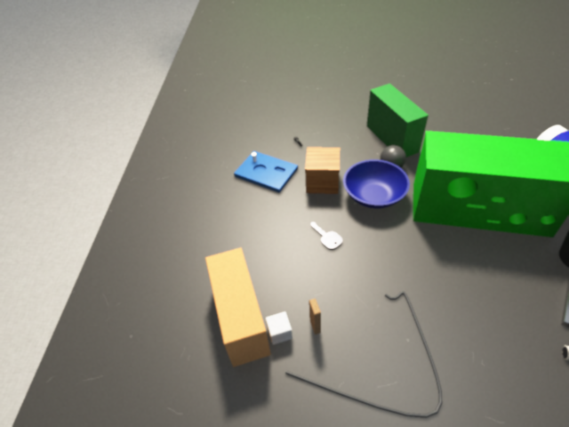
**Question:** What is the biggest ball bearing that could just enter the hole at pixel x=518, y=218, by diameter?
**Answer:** 21 mm.

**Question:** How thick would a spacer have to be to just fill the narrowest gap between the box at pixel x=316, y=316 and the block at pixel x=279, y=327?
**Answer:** 26 mm.

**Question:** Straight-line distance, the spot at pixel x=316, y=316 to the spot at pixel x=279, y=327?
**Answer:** 46 mm.

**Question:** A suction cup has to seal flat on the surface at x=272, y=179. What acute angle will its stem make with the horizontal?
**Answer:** 90°.

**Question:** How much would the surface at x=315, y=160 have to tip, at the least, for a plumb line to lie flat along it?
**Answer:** 90°.

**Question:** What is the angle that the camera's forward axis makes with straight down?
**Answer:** 42°.

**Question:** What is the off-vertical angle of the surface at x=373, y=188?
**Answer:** 90°.

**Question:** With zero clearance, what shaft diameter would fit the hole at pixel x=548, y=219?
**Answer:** 18 mm.

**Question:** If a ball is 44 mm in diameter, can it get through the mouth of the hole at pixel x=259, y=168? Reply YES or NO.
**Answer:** NO.

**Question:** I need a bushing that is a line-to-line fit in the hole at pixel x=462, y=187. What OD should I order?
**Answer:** 36 mm.

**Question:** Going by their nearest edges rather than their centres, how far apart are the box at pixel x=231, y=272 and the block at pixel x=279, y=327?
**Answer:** 5 mm.

